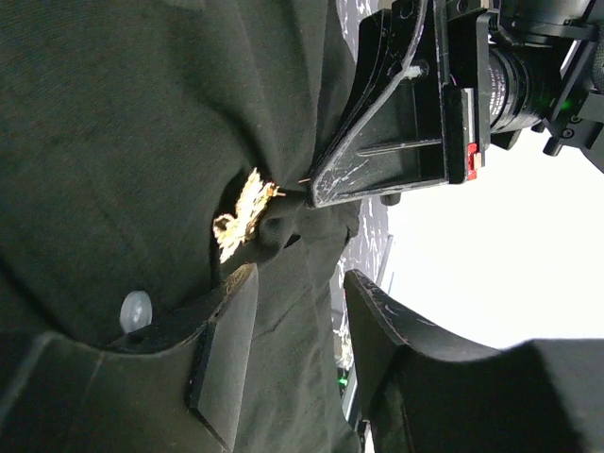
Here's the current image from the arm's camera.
Input: Is the clothing at [143, 108] left or right of the gripper, and by how much?
Output: Compared with the fingertips, the clothing at [143, 108] sits off to the side by 4.2 cm to the left.
Input: Side offset from my fingertips to the tiny golden-yellow leaf-shaped brooch at [233, 230]?
Output: The horizontal offset in the image from the tool tip to the tiny golden-yellow leaf-shaped brooch at [233, 230] is 2.8 cm to the left.
Input: Measure the sideways offset of the white button at [137, 310] from the jaws.
Output: I need to move sideways to line up with the white button at [137, 310], and the move is 4.6 cm to the left.
